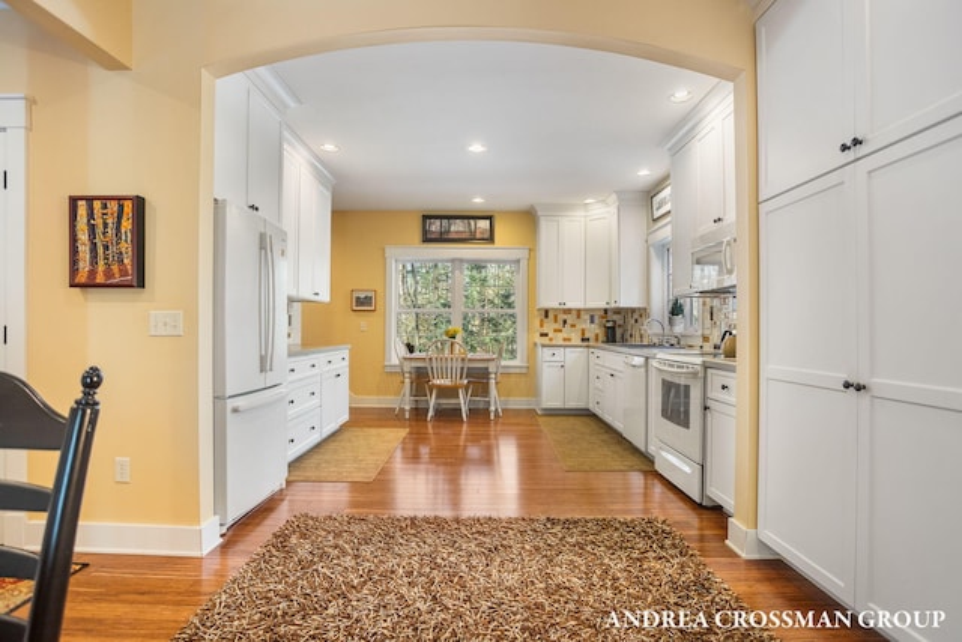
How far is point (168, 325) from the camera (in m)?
2.236
